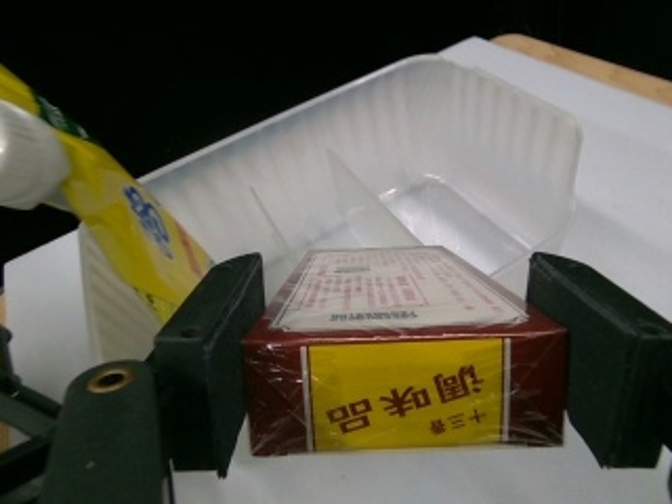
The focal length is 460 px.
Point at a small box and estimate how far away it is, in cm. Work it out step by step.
Pixel: (402, 358)
Endpoints: (244, 354), (565, 342)
Size in the image = √((565 − 244)² + (354 − 342)²) = 321 px
Real size ≈ 5.5 cm
Distance from the camera = focal length × real size ÷ size in the image = 460 × 5.5 ÷ 321 = 7.9 cm
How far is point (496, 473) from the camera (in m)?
0.204
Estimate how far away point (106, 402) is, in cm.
6.0
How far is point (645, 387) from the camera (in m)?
0.067
